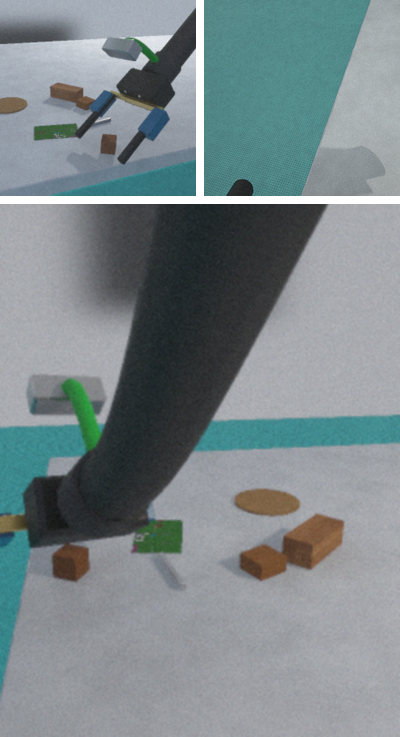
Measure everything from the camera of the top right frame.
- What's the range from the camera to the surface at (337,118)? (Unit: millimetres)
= 201
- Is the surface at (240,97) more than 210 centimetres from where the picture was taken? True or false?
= False.
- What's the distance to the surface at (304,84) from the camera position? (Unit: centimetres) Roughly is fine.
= 156
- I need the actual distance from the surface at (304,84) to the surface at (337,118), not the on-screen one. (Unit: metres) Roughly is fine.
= 1.36
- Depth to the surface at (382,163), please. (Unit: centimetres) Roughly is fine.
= 16
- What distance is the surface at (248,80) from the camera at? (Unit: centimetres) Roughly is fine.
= 169
